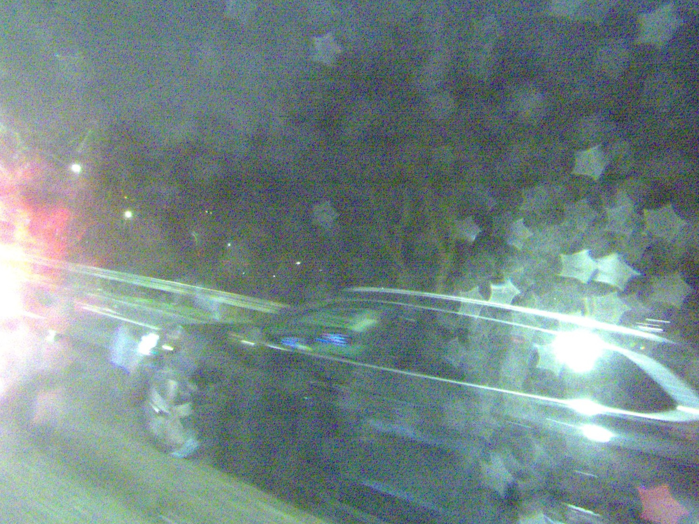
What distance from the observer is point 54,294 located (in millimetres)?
13386

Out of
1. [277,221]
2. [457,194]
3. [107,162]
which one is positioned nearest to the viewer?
[457,194]

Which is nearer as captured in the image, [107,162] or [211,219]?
[211,219]

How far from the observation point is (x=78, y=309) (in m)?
10.9

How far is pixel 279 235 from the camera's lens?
63.7ft

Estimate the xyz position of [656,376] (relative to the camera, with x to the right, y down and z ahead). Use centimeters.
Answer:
(143, 51, 209)

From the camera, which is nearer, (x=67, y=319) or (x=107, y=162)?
(x=67, y=319)

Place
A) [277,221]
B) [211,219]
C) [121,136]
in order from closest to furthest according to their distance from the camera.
[277,221] → [211,219] → [121,136]

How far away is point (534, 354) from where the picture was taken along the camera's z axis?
2345 mm

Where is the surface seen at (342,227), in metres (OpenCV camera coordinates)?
(-0.23, -1.11, 15.58)

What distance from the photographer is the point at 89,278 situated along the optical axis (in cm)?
1671

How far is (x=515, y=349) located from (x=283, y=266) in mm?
14497

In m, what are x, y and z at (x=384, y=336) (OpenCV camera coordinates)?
(0.24, 0.48, 3.10)

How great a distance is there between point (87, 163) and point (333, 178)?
20590 millimetres

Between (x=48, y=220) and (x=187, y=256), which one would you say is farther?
(x=48, y=220)

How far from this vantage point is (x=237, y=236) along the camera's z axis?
1917 cm

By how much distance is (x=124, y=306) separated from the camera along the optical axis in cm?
1361

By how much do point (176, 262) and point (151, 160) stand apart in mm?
15054

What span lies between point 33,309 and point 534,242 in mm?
11844

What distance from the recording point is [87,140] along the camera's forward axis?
126ft

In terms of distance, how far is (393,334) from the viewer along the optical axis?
2.79 metres

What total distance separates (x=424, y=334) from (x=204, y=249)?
58.0ft

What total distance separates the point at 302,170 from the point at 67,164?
61.2ft
